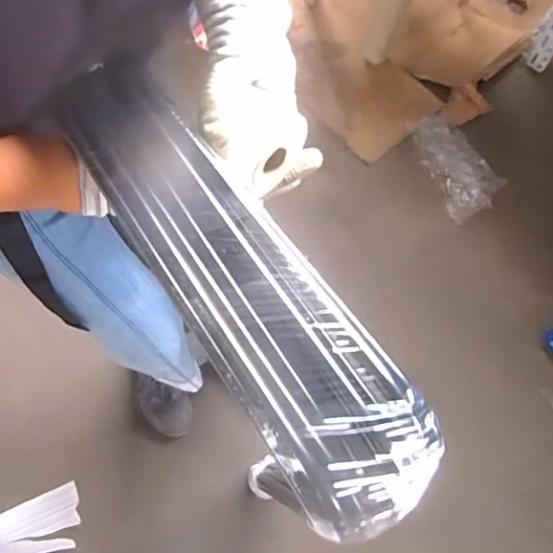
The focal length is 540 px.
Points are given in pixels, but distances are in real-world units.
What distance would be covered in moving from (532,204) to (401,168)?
0.340m

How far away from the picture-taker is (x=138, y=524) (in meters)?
0.987

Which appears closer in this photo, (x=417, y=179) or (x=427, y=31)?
(x=417, y=179)

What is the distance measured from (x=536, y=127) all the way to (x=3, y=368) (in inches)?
54.03

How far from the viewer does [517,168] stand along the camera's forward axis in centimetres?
144.4

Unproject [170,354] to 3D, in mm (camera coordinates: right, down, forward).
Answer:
(-138, 102, 684)

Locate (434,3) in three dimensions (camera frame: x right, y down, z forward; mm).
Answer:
(414, -723, 1574)

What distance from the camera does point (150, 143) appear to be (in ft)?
1.097

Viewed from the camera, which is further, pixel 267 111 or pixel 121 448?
pixel 121 448

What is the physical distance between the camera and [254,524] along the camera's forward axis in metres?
1.018

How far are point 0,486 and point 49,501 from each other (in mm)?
102

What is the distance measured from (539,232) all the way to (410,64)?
54.2cm

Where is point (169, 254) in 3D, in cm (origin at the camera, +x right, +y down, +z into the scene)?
(-6.2, -1.3, 31.0)

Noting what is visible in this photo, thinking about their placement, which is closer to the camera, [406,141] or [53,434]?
[53,434]

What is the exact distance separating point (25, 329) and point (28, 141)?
0.802 metres

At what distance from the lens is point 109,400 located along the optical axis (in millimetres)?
1041

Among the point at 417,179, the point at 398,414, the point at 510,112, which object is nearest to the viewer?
the point at 398,414

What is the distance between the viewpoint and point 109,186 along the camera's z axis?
1.054 feet

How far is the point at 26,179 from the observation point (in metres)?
0.346

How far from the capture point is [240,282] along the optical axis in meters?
0.309

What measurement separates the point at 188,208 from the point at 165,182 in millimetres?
22

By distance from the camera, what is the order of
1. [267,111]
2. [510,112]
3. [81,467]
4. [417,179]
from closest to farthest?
[267,111]
[81,467]
[417,179]
[510,112]

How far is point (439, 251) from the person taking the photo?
1.292 m
